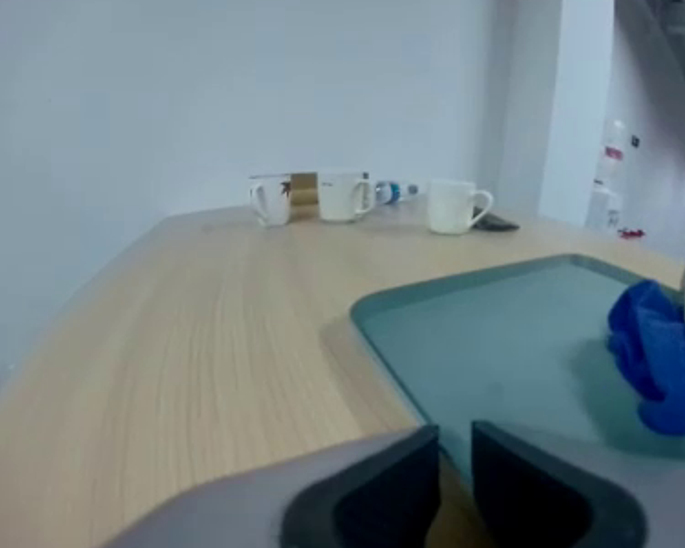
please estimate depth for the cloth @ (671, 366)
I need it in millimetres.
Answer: Around 73 millimetres.
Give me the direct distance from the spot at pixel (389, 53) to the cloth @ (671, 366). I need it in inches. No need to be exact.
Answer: Around 42 inches.
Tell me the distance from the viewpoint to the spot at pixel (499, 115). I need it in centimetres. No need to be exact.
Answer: Around 96 centimetres.
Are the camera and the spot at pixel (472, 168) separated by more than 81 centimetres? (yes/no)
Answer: Yes.
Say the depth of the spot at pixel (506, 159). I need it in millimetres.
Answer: Around 1005 millimetres.
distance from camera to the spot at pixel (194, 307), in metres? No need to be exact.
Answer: Around 0.26 metres.
